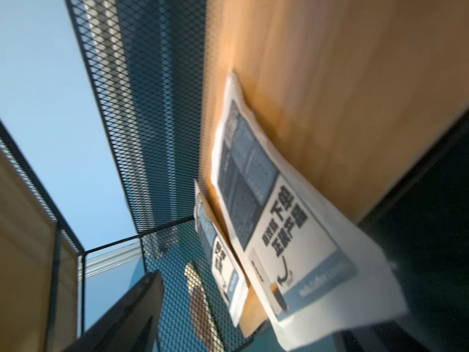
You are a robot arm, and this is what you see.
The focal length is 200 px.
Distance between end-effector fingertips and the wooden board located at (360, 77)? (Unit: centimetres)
9.2 cm
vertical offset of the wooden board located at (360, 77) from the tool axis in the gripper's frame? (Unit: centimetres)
8.4 cm up
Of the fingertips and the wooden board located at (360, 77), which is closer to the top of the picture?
the wooden board located at (360, 77)
